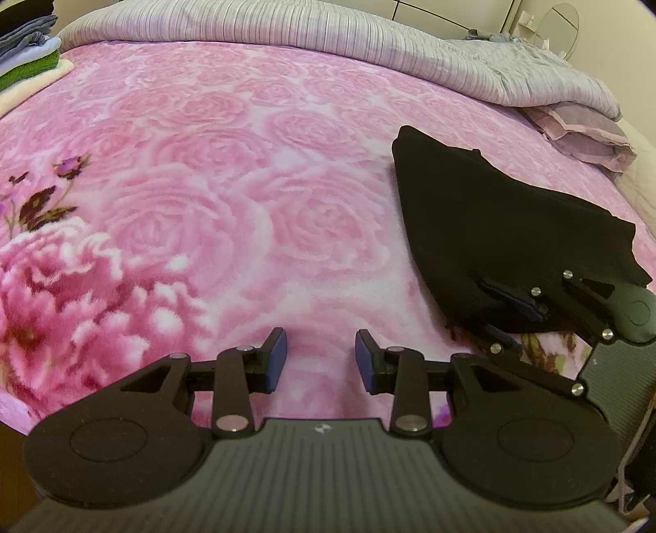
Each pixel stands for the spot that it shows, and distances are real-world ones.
Please estimate how far point 361,39 lies from point 313,249. Straight line: 26.9 inches.
Please estimate how far point 241,146 lies from point 387,408. Straight line: 10.4 inches.
Please estimate how far point 573,303 lies from point 208,177. Straight line: 11.6 inches.
Can you tell how far point 313,249 is from the camera? Estimated at 8.5 inches.
What's the range from the camera to point 361,39? Estimated at 24.2 inches.
For this image, determine the depth of point 406,373. It's roughly 3.4 inches from the lens.
At what distance from the camera does point 387,408 appear? Point 387,408 sits about 6.1 inches away.
how far away is point 208,177 from the camera in this shot Roughly 9.7 inches from the viewpoint.
